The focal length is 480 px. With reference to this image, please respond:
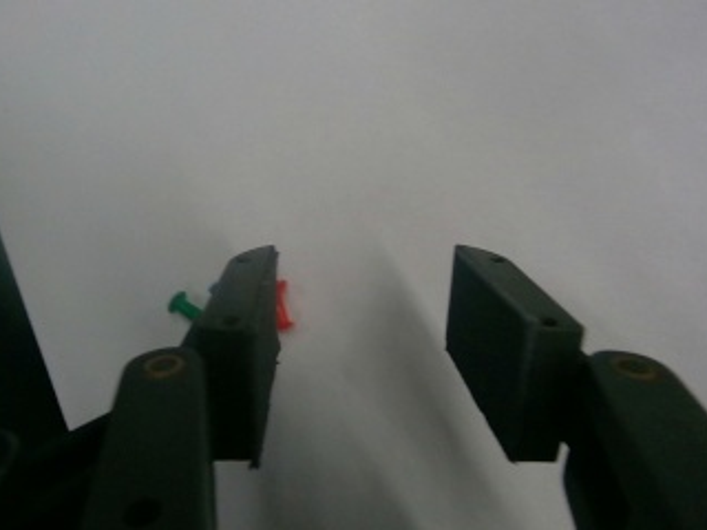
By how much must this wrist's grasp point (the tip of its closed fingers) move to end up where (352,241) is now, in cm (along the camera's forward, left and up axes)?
(2.6, 0.1, 1.5)

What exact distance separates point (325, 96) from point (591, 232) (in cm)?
8.8

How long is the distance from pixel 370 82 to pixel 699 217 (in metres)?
0.100

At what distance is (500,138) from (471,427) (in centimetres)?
8.3

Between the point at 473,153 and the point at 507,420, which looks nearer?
the point at 507,420

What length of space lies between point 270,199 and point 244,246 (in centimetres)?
1.6

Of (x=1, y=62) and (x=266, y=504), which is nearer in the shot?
(x=266, y=504)

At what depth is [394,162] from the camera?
0.144 meters

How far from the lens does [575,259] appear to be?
13.5 centimetres

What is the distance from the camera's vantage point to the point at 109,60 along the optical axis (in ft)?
0.516

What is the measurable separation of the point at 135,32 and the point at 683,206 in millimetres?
179

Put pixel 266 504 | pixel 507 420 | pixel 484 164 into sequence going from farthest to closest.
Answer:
pixel 484 164 → pixel 266 504 → pixel 507 420

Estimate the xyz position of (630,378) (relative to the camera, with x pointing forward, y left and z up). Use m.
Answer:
(0.069, -0.038, -0.016)

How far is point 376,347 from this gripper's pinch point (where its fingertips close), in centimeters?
2.4

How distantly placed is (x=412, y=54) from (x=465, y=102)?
0.024 metres

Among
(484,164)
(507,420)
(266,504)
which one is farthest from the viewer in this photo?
(484,164)

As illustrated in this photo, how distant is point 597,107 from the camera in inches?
5.76

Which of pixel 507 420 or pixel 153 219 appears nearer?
pixel 507 420

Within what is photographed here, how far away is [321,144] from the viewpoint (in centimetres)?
14.7

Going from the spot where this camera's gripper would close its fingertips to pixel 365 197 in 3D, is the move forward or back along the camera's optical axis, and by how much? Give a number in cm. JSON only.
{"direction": "forward", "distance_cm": 2.9}

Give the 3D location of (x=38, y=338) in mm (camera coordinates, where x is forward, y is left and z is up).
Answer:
(136, 94, -22)

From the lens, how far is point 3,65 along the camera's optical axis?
15.9 centimetres

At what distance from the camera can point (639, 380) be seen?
0.068 meters

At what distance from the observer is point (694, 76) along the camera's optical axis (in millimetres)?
147

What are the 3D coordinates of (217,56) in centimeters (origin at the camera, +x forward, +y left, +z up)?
(15.6, 4.5, 6.9)

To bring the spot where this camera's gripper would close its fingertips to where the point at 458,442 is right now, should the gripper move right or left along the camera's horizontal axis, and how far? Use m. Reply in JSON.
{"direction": "right", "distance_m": 0.026}

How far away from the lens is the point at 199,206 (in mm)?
144
